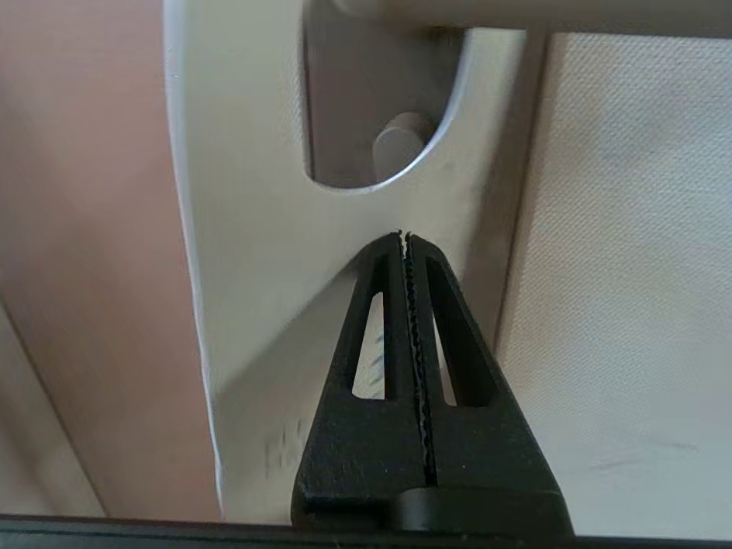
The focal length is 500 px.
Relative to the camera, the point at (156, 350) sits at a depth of 40.9 centimeters.
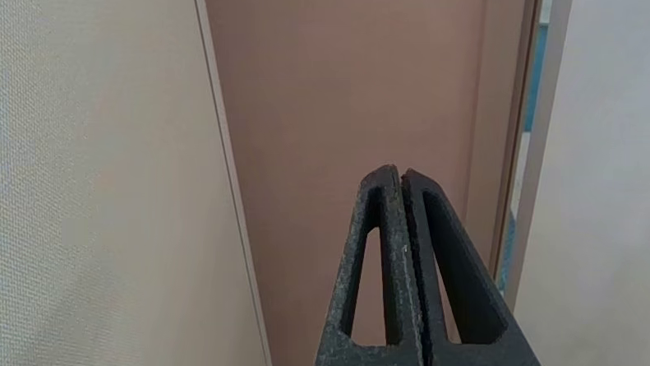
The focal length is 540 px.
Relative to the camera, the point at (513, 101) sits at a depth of 51.5 centimeters.
